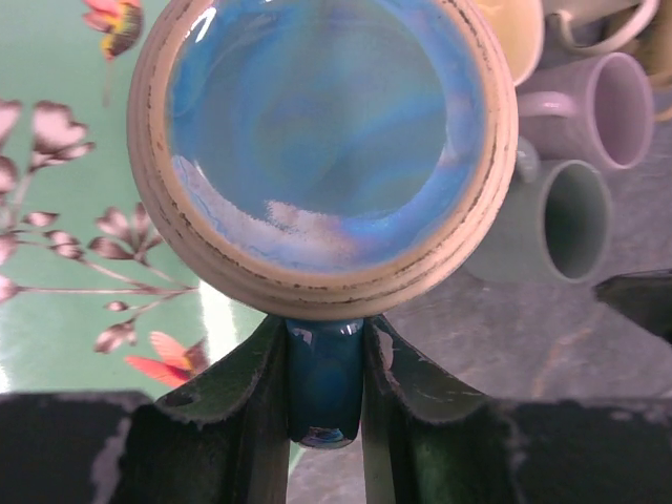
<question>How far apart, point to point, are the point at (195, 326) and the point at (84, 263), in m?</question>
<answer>Around 0.072 m.</answer>
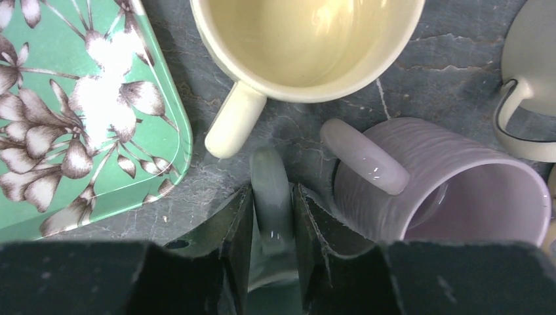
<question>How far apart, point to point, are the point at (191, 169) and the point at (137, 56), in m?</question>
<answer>Around 0.082 m.</answer>
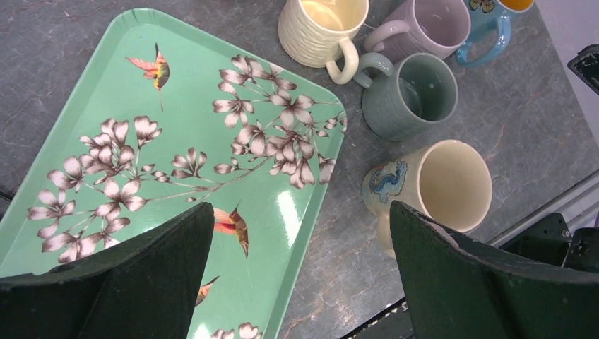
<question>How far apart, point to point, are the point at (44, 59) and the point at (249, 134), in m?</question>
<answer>Around 0.239 m.</answer>
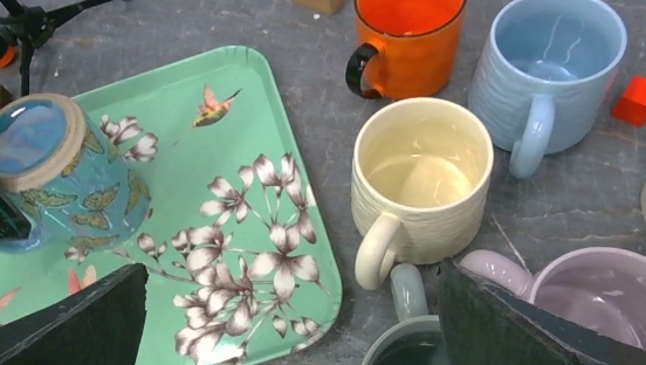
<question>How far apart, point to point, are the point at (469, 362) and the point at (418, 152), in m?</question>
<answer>Around 0.313 m.</answer>
